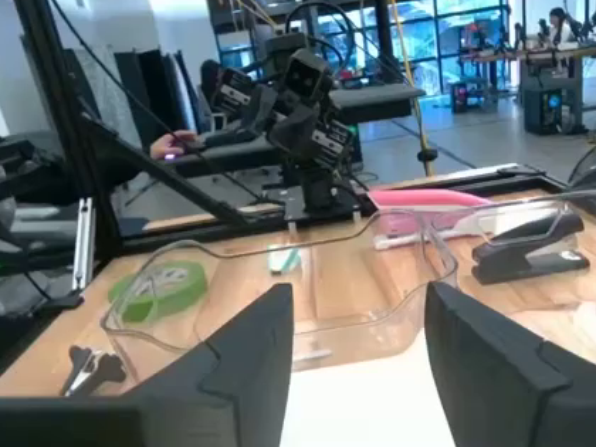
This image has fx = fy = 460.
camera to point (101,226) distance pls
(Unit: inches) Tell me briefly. It's roughly 30.1 inches from the lens.
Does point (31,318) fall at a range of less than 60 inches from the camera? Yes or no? yes
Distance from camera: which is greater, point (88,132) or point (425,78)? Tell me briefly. Point (425,78) is farther.
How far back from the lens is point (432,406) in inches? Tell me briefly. I'd say 13.5 inches.
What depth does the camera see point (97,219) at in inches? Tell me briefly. I'd say 29.9 inches.
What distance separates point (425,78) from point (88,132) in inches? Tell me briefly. I'd say 180.4 inches.
